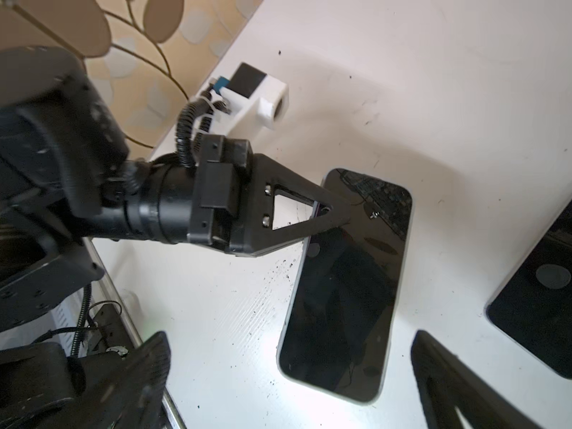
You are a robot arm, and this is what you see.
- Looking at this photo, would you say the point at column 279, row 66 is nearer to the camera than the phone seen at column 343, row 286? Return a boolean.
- False
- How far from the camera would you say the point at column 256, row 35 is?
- The depth is 43.4 centimeters.
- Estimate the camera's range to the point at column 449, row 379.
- Approximately 7.3 centimeters.
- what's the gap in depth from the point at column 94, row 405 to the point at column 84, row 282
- About 10.5 centimeters further away.
